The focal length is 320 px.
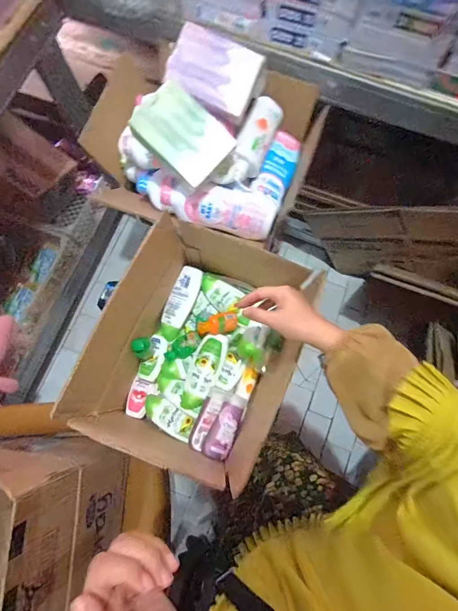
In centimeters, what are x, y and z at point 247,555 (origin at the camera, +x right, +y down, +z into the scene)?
(2.7, 37.0, 47.9)

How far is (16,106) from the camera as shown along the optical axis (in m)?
1.172

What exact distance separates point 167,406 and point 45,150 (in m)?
0.995

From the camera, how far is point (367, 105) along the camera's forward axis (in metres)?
0.678

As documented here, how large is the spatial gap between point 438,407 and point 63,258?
114.7 cm

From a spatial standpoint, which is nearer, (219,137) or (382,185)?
(219,137)

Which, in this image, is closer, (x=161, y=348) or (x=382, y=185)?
(x=161, y=348)

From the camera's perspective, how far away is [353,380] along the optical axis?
37.7 cm

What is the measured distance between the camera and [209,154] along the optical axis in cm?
55.2

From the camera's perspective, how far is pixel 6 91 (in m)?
0.681

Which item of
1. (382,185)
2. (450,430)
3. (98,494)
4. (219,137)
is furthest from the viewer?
(382,185)

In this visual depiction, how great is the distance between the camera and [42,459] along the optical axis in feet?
2.136

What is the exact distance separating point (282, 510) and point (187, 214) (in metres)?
0.570

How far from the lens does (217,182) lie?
61.8cm

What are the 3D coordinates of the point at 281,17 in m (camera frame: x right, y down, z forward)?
(0.096, -0.526, 0.591)

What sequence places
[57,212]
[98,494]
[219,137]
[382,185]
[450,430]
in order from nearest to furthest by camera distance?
1. [450,430]
2. [219,137]
3. [98,494]
4. [382,185]
5. [57,212]

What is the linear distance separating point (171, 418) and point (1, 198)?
99.1 cm

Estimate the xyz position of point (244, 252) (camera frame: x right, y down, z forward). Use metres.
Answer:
(0.029, -0.096, 0.590)

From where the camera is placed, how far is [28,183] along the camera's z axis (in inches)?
40.41

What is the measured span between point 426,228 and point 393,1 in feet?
1.948

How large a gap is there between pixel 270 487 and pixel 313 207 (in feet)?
2.868

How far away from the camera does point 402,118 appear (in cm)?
67.6

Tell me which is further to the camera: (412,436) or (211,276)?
(211,276)
